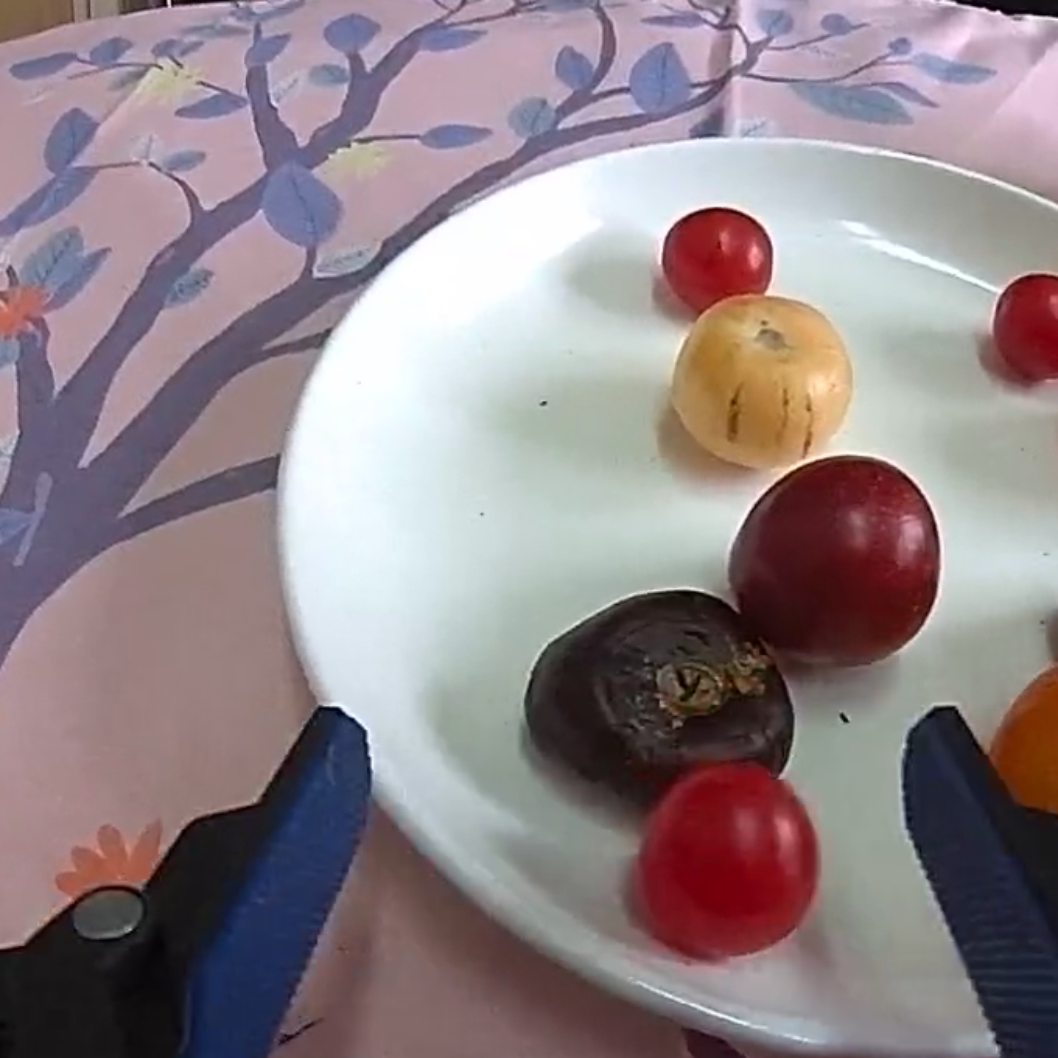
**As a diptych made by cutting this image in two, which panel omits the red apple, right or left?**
left

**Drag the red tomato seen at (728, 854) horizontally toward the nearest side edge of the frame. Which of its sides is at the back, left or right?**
left

